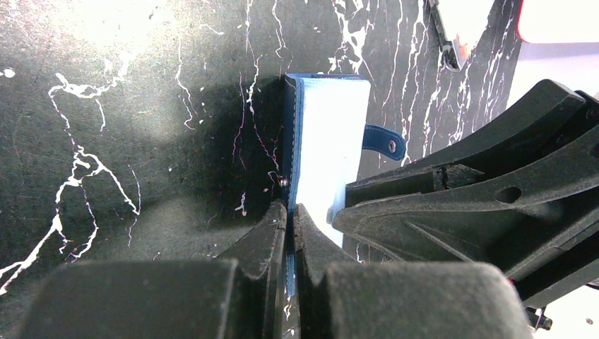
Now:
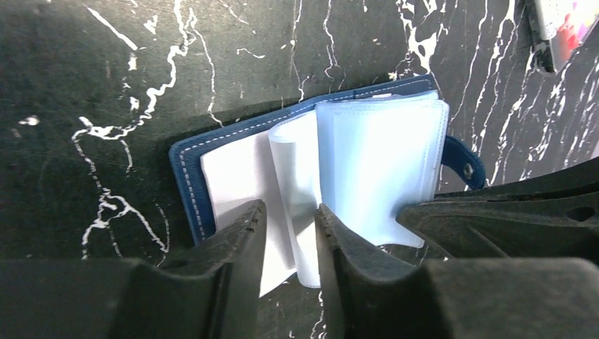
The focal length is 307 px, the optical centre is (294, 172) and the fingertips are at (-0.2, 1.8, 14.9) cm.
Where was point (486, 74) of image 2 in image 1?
[407, 66]
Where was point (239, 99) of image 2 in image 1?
[202, 69]
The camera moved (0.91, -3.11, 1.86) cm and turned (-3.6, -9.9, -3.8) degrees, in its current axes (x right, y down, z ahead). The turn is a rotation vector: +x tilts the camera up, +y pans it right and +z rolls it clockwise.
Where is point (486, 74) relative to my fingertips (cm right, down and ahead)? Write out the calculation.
In image 1: (407, 66)
Lens distortion: small
Corrected for the turn = (407, 66) rotated by (3.6, 9.9, 3.8) degrees = (484, 44)
Disparity in y = 44 − 74 = -30 px
Pixels from centre = 44 − 172 = -128 px
Depth = (focal length × move down − pixels from centre × move ahead) / disparity = (307 × (-3.11) − (-128) × 1.86) / (-30) = (-954.77 − (-238.08)) / (-30) = -716.69 / (-30) = 23.9 cm
Right of the camera ≈ 15.2 cm
Down from the camera ≈ -7.8 cm
From the fingertips = (right, down, depth) − fingertips = (15.2, -7.8, 23.9) − (-0.2, 1.8, 14.9) = (15.4, -9.6, 9.0) cm
Is that point where the fingertips would close? no
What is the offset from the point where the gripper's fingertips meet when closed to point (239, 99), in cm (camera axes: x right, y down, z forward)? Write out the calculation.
In image 1: (202, 69)
Lens distortion: small
Corrected for the turn = (202, 69) rotated by (3.6, 9.9, 3.8) degrees = (263, 47)
Disparity in y = 47 − 99 = -52 px
Pixels from centre = 47 − 172 = -125 px
Depth = (focal length × move down − pixels from centre × move ahead) / disparity = (307 × (-3.11) − (-125) × 1.86) / (-52) = (-954.77 − (-232.5)) / (-52) = -722.27 / (-52) = 13.9 cm
Right of the camera = (x − centre x) × depth / focal length = (239 − 294) × 13.9 / 307 = -2.5 cm
Down from the camera = (y − centre y) × depth / focal length = (99 − 172) × 13.9 / 307 = -3.3 cm
From the fingertips = (right, down, depth) − fingertips = (-2.5, -3.3, 13.9) − (-0.2, 1.8, 14.9) = (-2.3, -5.1, -1.0) cm
Is that point where the fingertips would close? no
